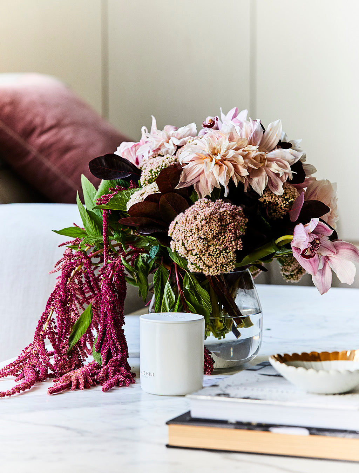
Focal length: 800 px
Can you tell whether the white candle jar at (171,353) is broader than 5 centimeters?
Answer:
Yes
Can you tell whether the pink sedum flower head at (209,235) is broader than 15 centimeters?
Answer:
No
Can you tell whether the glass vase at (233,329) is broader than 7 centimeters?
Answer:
Yes
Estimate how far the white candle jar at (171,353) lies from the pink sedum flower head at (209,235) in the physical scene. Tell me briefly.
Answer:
It's about 17.3 centimeters.
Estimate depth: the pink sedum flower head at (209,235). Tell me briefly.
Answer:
109.6 centimeters or so.
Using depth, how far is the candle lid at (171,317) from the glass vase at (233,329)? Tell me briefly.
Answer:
Around 13.1 centimeters, point to point.
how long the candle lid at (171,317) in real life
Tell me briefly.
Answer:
It comes to about 9.1 centimeters.
